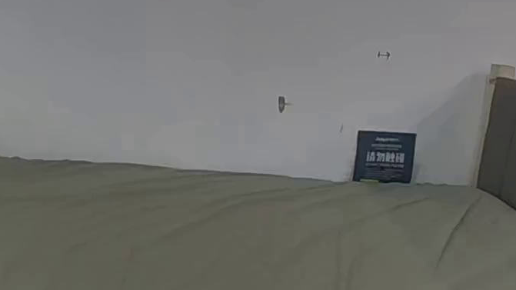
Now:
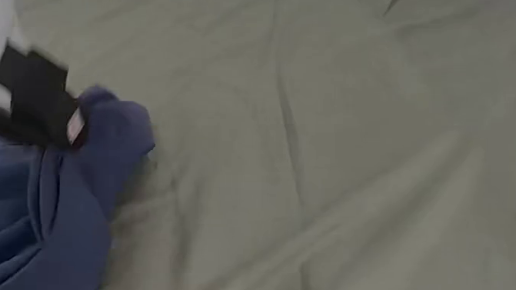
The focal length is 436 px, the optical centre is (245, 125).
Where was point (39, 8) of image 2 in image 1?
[108, 201]
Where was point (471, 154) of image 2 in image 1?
out of view
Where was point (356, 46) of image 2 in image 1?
out of view
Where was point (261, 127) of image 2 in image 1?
out of view
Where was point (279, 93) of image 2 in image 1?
out of view
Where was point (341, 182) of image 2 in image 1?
out of view
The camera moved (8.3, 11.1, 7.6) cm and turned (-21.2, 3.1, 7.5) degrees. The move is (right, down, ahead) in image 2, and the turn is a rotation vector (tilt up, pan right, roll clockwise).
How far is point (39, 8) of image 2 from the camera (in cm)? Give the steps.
Same point in image 1: (108, 201)
Lens distortion: too large to triangulate
Depth by eye ≈ 80.1 cm
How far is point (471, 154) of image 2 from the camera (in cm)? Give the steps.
Same point in image 1: out of view, so can't triangulate
Depth by eye ≈ 38.3 cm
